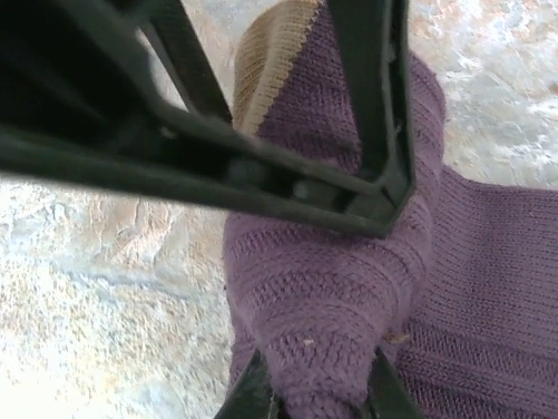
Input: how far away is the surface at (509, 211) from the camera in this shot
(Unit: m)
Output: Estimated at 0.121 m.
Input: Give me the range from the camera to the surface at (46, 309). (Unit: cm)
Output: Estimated at 12.4 cm.
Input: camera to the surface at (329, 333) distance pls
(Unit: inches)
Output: It's about 2.8 in away.
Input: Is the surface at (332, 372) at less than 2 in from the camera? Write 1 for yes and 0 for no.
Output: 0
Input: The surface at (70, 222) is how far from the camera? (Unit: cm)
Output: Close to 13.4 cm.
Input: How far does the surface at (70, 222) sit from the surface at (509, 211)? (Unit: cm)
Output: It's about 12.9 cm.
